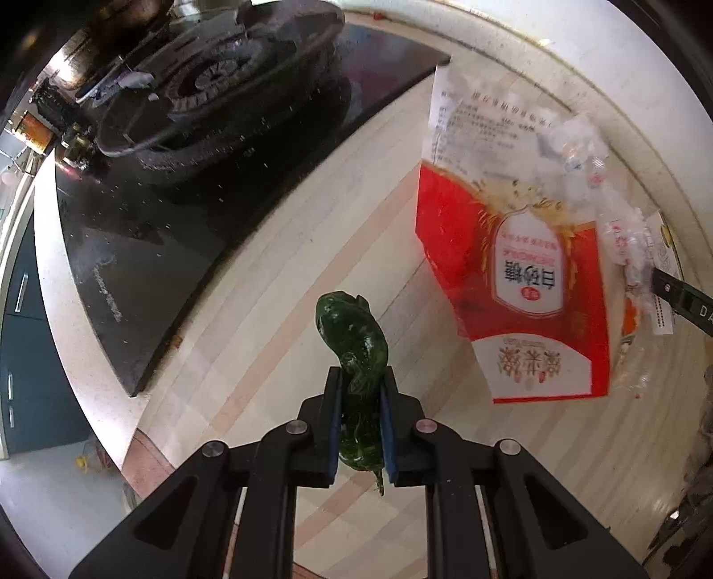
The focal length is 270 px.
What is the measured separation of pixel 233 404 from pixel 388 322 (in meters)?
0.107

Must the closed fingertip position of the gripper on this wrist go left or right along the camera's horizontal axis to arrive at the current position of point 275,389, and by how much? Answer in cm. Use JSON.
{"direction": "left", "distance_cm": 4.9}

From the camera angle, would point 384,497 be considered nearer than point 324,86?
Yes

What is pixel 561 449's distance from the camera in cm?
13.0

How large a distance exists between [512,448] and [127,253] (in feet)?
0.905

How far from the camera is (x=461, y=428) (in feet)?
0.460

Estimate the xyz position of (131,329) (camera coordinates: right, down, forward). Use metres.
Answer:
(-0.178, 0.020, 0.157)

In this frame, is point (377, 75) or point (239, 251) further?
point (377, 75)

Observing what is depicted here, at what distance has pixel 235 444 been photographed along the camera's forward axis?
0.143 meters

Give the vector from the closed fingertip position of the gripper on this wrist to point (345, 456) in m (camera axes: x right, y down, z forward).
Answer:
(-0.006, 0.030, -0.028)

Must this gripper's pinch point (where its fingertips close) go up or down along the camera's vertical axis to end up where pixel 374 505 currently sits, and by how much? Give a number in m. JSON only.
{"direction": "down", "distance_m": 0.090}

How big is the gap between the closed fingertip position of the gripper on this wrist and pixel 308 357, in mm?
36

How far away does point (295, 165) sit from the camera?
0.172m

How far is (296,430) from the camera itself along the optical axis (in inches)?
2.74

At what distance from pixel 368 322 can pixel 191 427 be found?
142 mm

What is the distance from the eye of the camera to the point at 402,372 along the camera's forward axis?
0.148 meters

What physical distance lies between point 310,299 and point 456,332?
86mm

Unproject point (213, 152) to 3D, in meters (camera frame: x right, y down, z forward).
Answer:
(-0.117, -0.121, 0.171)

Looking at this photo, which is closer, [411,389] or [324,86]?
[411,389]

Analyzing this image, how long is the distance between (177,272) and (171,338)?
1.84 inches

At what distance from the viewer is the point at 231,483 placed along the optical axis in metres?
0.057

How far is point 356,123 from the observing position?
177 mm

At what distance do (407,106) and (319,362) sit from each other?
207 millimetres

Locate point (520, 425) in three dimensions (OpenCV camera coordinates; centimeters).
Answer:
(9.8, 7.5, 13.5)

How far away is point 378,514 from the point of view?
135 millimetres
